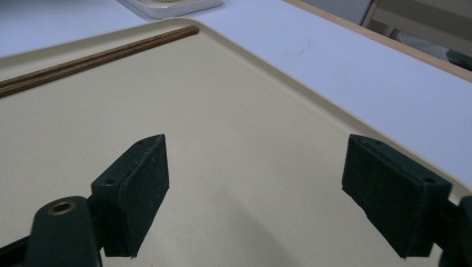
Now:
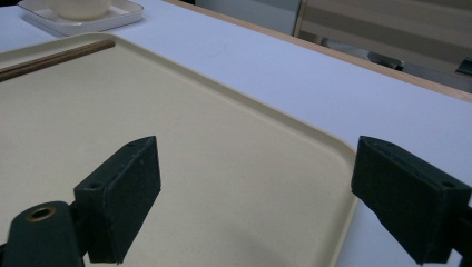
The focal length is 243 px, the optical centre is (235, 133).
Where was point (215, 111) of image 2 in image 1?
[307, 122]
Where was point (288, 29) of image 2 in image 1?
[359, 17]
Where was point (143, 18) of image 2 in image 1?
[222, 2]
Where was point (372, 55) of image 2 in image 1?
[452, 53]
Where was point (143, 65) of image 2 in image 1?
[228, 58]
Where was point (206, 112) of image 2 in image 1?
[298, 122]
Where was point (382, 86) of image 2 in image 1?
out of view
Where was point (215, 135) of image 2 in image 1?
[309, 151]
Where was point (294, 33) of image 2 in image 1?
[363, 23]
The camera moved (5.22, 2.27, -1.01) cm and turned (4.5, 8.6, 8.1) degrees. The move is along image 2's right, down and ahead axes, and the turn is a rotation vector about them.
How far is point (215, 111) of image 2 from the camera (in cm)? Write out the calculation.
Same point in image 1: (307, 122)
Lens distortion: small
Corrected for the turn = (307, 122) rotated by (-4.5, -8.6, -8.1) degrees = (268, 134)
Parallax in x = 268 - 215 = 53 px
Pixels from centre = 268 - 235 = 33 px
Depth = (focal length * move right - pixels from centre * move ahead) / parallax = (243 * 5.22 - 33 * (-1.01)) / 53 = (1268.46 - (-33.33)) / 53 = 1301.79 / 53 = 24.6 cm
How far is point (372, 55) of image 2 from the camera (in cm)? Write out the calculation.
Same point in image 1: (452, 53)
Lens distortion: small
Corrected for the turn = (452, 53) rotated by (-4.5, -8.6, -8.1) degrees = (380, 57)
Parallax in x = 380 - 372 = 8 px, too small to triangulate
Depth: about 172.7 cm
